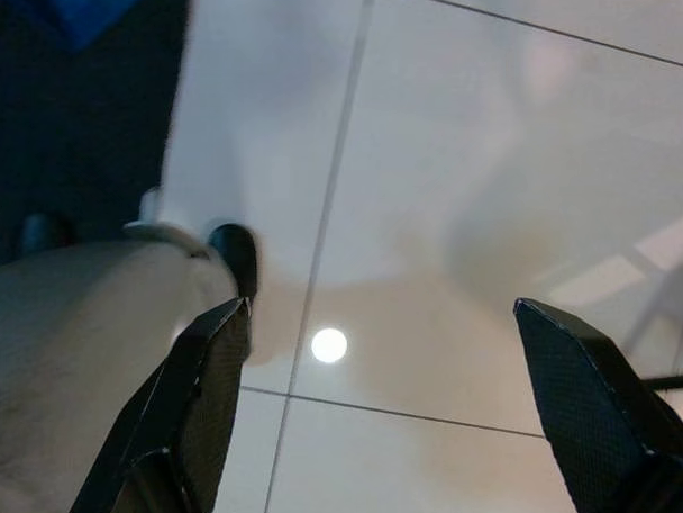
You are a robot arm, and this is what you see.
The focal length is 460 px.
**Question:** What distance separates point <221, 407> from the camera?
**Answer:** About 8.9cm

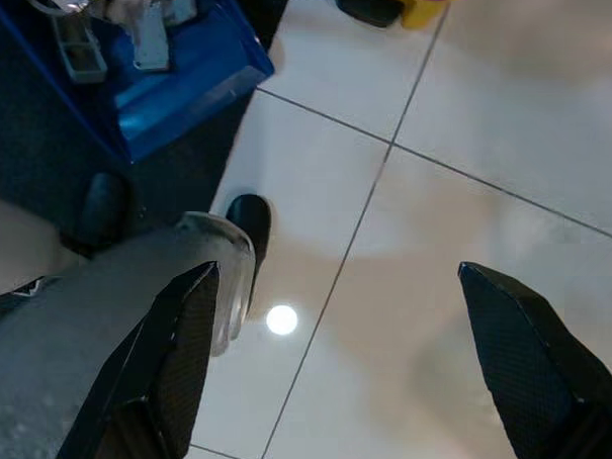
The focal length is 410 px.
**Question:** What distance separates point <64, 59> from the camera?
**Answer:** About 52.8cm

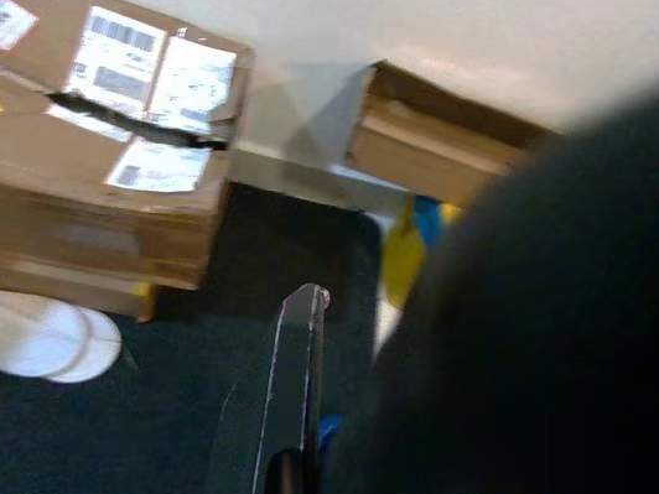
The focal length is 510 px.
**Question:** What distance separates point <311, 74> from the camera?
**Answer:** About 76.4cm

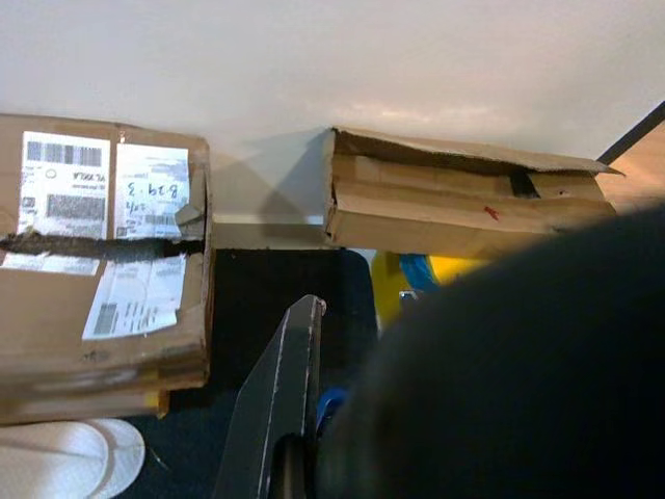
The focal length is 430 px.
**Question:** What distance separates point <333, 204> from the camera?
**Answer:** About 53.0cm

